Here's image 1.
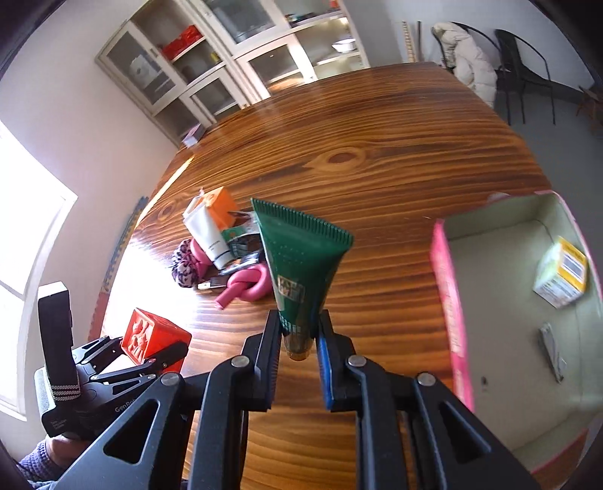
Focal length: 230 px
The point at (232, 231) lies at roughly 340 millimetres from the camera.
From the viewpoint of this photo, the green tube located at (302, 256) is 64 millimetres away.
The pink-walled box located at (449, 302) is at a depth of 163 millimetres.
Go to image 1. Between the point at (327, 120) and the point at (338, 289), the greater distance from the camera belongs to the point at (327, 120).
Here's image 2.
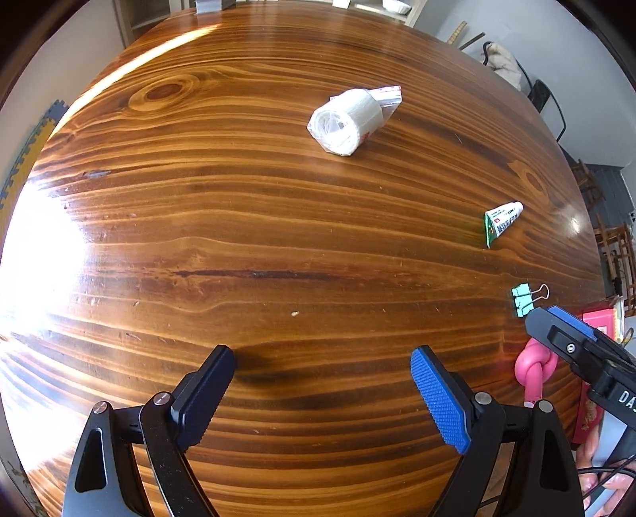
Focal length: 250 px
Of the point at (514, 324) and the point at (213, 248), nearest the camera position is the point at (213, 248).
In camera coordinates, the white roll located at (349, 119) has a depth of 121 millimetres.
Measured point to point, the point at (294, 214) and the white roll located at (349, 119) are 67 millimetres apart.
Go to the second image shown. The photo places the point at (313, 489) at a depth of 106 millimetres.
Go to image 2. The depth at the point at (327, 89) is 171 millimetres.
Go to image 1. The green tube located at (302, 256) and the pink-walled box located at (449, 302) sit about 166 millimetres from each other.
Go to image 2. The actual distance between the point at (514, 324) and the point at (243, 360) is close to 206 millimetres.
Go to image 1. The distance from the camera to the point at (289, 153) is 403 millimetres.
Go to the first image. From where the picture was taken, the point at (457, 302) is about 136 millimetres away.
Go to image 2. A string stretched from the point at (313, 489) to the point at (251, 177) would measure 195 millimetres.
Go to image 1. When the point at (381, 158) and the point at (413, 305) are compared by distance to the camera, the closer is the point at (413, 305).
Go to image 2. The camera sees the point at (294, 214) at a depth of 139 millimetres.
